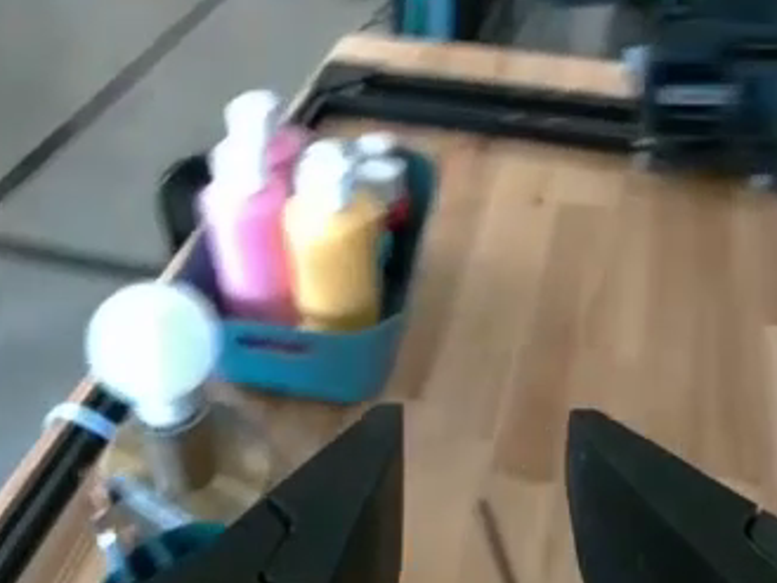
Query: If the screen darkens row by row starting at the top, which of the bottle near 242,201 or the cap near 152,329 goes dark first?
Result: The bottle
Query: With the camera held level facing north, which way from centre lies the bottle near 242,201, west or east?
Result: West
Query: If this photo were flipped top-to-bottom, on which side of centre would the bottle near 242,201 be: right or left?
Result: Left
